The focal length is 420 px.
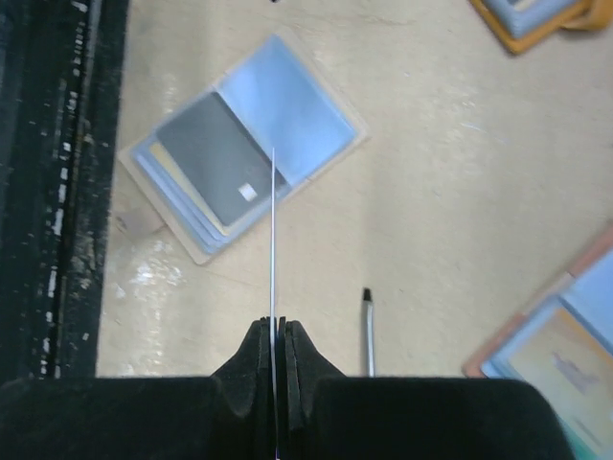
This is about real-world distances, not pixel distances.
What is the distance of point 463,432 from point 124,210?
1.009 feet

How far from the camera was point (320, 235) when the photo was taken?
30.2cm

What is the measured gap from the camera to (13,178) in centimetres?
29.6

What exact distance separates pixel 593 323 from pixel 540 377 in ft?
0.170

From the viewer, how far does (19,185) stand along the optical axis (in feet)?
0.972

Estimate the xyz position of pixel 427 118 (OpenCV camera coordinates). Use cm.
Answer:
(8.8, -8.2, 31.1)

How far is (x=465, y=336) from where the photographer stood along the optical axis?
0.299 m

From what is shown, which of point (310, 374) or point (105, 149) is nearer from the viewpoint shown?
point (310, 374)

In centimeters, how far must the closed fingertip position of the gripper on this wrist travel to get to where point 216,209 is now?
15.5

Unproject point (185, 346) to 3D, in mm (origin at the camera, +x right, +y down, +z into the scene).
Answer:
(-88, 84, 294)

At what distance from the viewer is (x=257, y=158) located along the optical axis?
0.293 m

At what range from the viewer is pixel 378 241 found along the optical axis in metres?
0.303

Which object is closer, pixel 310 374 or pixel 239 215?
pixel 310 374

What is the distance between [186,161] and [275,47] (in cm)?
10.6

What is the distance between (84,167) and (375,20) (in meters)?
0.249

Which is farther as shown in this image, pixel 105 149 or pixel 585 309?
pixel 105 149

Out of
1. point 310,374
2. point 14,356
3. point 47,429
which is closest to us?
point 47,429

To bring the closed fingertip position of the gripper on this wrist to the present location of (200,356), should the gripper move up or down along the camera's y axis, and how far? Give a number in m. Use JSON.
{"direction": "down", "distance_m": 0.062}

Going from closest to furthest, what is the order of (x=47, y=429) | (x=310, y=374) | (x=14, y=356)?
(x=47, y=429) → (x=310, y=374) → (x=14, y=356)

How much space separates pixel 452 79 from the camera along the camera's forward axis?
31.4 cm

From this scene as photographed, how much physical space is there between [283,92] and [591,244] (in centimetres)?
24.5

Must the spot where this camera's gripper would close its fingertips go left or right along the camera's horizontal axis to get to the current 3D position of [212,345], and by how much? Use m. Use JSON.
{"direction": "left", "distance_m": 0.058}

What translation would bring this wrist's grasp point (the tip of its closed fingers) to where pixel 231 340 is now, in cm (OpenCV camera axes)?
(-4.4, 5.1, 14.7)

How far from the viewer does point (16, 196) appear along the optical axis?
295 mm

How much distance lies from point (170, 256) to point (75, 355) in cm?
10.0

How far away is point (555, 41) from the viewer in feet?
1.042

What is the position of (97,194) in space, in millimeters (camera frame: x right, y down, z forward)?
(-162, -28, 313)
